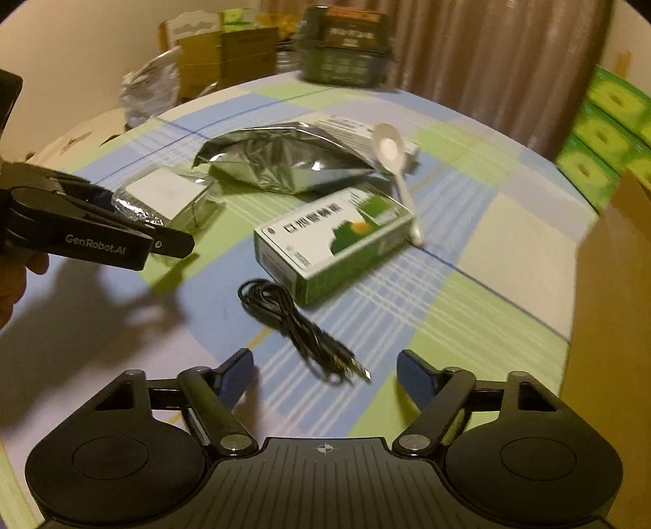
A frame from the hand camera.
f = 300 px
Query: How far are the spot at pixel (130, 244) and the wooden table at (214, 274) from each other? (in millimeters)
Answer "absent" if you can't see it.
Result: absent
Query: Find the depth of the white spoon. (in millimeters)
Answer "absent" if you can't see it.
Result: Somewhere near 302 millimetres.
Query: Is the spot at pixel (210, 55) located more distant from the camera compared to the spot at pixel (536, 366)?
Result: yep
